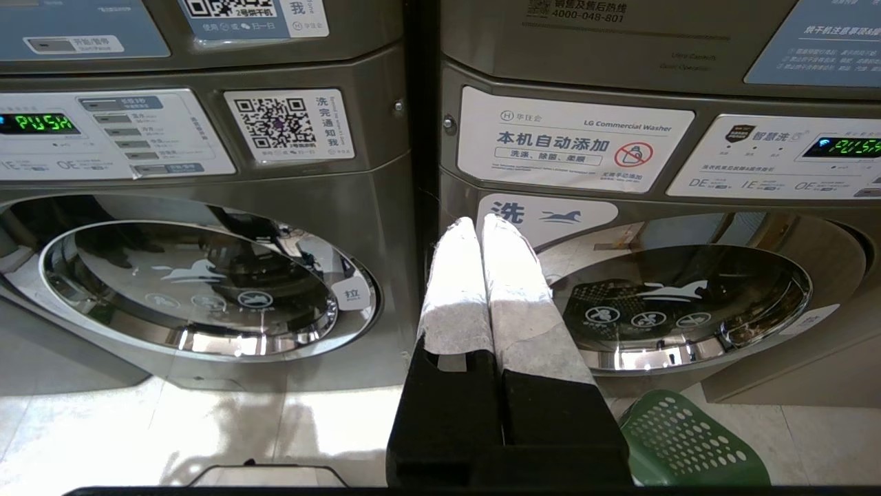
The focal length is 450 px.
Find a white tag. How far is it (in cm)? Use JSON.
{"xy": [533, 142], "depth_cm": 39.8}
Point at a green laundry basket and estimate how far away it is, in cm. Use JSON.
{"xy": [686, 452], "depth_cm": 97.9}
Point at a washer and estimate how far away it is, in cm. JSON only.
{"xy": [690, 200], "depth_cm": 45.2}
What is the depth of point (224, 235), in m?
0.570
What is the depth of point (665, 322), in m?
0.719
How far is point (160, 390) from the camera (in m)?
1.163
